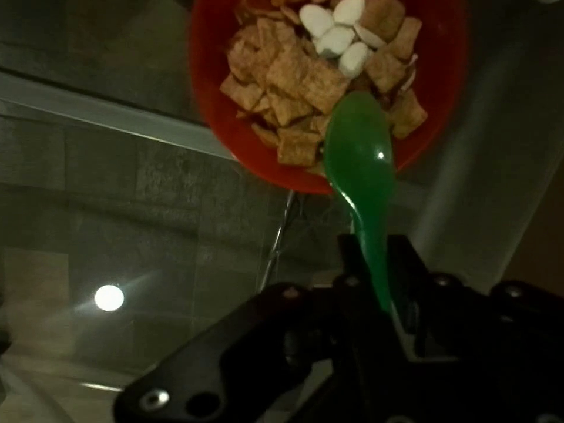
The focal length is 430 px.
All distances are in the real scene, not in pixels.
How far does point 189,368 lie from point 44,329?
1276 millimetres

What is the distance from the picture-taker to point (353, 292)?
4.75 inches

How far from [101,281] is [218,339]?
44.54 inches

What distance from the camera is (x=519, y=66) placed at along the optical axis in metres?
0.257

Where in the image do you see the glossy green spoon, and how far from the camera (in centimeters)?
[359, 152], 16.7 centimeters

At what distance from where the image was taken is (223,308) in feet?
3.831

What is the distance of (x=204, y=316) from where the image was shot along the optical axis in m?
1.176

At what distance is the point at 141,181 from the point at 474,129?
892mm

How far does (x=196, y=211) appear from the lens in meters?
1.069

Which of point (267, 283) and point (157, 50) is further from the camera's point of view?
point (267, 283)

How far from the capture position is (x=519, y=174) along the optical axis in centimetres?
27.7

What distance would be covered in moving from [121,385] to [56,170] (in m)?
0.628

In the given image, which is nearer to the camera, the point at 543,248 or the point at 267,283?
the point at 543,248

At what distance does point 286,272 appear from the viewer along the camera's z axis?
113.0cm

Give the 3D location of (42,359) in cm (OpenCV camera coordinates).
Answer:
(-65.8, 40.6, 120.4)

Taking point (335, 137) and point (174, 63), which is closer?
point (335, 137)

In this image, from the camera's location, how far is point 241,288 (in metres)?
1.147

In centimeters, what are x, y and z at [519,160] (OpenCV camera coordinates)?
(15.4, -3.3, 27.4)
